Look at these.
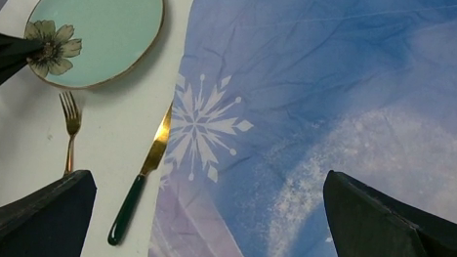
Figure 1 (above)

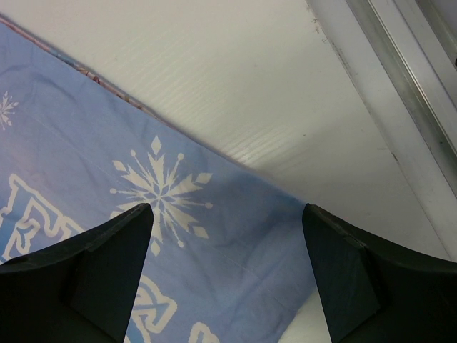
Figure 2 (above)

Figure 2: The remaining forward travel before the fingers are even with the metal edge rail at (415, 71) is 4.5 centimetres.
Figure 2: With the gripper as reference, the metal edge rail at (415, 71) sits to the right.
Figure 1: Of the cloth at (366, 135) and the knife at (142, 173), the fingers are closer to the cloth.
